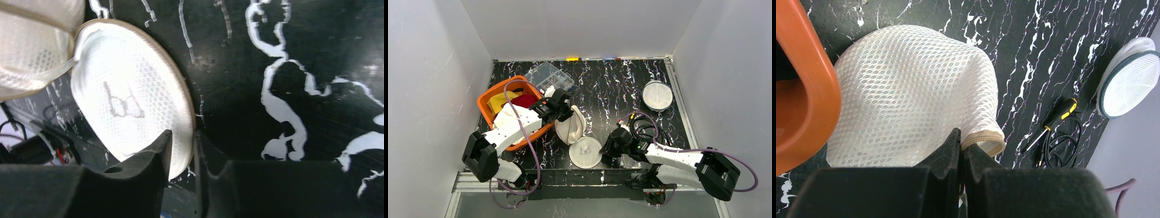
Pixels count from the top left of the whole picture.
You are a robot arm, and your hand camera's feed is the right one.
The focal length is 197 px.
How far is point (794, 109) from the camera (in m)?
0.131
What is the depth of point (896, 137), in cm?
18.1
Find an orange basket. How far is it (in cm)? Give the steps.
Position in the image: (807, 68)
Edges: (808, 17), (808, 159)
Size in the image = 159 - 17 = 142 px
Actual size: about 8.2 cm
Depth = focal length * actual size / size in the image = 197 * 8.2 / 142 = 11.4 cm
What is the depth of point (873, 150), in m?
0.182
